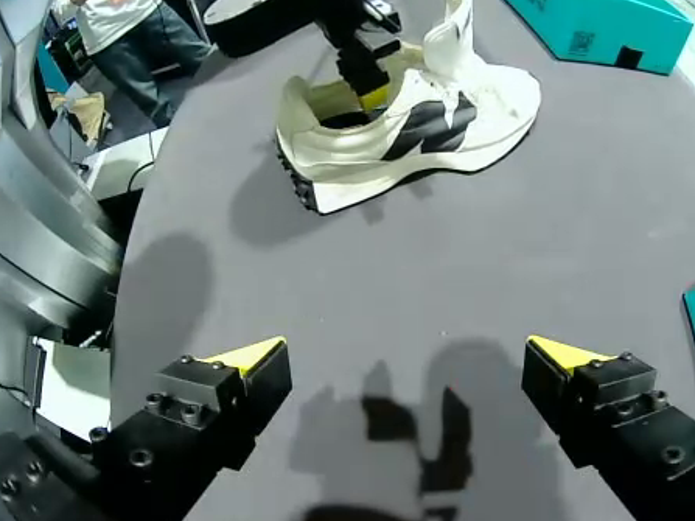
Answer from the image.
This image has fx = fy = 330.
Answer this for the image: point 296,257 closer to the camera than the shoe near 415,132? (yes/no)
No
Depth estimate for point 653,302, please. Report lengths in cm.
21.3 cm
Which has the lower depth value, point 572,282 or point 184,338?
Point 572,282
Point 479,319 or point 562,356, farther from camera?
Point 479,319
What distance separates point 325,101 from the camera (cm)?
28.5 cm
